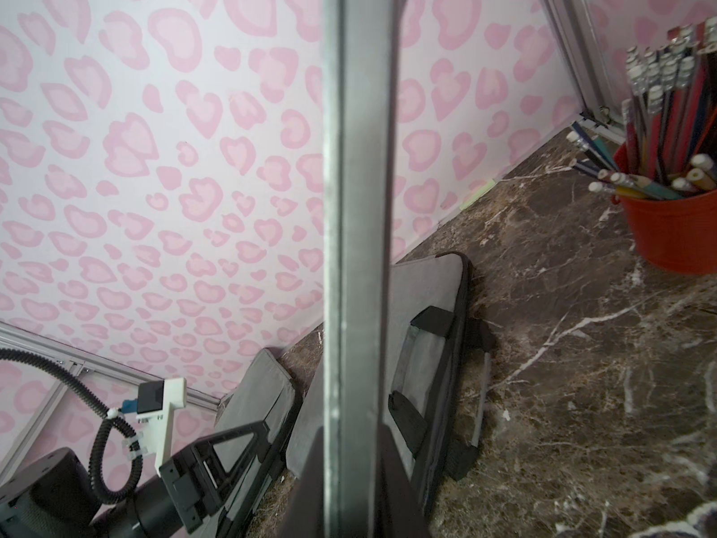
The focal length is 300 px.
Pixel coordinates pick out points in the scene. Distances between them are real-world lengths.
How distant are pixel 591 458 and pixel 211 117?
25.49 inches

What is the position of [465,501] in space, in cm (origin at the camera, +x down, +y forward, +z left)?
(25.2, 35.4, -12.4)

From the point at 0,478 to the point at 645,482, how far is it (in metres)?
1.05

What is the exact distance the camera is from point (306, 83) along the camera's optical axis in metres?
0.47

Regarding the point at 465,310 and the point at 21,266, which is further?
the point at 21,266

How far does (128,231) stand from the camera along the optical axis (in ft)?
1.96

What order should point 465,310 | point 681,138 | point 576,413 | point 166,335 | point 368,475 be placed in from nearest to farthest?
point 368,475 → point 681,138 → point 576,413 → point 465,310 → point 166,335

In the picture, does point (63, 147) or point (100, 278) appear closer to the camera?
point (63, 147)

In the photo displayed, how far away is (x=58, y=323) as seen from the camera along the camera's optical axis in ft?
2.37

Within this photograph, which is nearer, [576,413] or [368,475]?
[368,475]

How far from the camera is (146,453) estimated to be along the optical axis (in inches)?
11.89

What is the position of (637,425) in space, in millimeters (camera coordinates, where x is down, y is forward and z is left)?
(136, 289, -259)

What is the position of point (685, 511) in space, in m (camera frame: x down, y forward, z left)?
(0.180, 0.248, -0.259)

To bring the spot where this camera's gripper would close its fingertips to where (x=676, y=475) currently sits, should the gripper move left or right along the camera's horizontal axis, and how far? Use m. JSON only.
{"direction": "right", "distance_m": 0.267}

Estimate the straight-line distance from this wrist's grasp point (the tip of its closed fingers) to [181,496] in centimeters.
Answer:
29.1

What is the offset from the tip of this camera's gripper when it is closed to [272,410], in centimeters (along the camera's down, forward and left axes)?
(23.7, 55.4, 18.5)

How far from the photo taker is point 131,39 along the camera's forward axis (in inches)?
16.50

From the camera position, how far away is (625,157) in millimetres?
307

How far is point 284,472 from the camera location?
583 mm

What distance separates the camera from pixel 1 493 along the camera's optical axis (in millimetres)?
242

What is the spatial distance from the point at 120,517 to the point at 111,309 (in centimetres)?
59.5

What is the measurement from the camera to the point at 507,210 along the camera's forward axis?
1.690 ft

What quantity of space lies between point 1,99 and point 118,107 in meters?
0.17

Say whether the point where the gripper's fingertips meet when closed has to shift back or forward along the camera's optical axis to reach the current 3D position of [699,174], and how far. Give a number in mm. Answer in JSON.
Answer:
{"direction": "forward", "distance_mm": 108}

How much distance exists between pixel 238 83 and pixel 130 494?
1.668 ft

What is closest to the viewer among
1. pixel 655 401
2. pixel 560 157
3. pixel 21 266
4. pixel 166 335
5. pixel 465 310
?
pixel 655 401

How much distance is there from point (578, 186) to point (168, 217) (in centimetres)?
71.2
